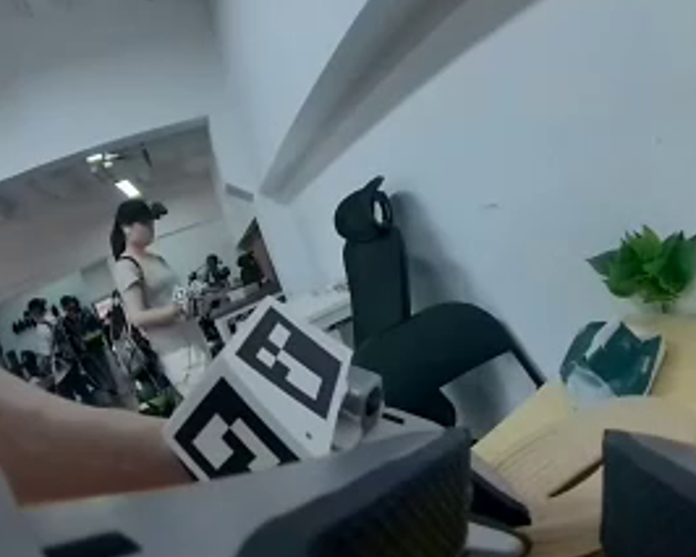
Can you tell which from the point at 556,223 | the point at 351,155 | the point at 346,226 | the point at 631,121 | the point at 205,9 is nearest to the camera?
the point at 631,121

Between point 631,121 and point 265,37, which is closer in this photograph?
point 631,121

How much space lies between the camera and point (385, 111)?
1.173 meters

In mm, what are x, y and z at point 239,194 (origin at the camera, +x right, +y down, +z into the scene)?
(-851, -620, 3215)

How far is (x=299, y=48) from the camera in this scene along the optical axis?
122.9 centimetres

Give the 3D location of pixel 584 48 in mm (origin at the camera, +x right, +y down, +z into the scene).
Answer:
(344, -373, 482)

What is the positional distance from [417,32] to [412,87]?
0.153 meters

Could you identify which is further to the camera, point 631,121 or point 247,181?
point 247,181

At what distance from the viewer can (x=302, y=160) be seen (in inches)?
87.08

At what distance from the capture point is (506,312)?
978 millimetres

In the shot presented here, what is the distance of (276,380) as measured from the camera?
19.4 centimetres

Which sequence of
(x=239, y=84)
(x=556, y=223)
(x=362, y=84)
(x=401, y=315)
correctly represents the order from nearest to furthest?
(x=556, y=223)
(x=401, y=315)
(x=362, y=84)
(x=239, y=84)

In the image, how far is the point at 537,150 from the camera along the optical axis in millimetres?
666

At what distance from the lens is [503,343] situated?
985mm

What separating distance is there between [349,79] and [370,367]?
2.871 ft

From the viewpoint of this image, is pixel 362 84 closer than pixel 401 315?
No

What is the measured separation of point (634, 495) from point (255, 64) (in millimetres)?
2212

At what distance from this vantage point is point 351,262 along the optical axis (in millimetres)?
1460

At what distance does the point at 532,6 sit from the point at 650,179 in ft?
1.241

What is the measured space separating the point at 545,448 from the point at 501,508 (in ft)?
0.403

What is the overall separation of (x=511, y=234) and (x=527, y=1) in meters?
0.497

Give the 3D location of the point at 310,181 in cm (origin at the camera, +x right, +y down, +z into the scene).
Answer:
(-22.2, -52.1, 224.9)

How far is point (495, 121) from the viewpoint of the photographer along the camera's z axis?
74.6 centimetres
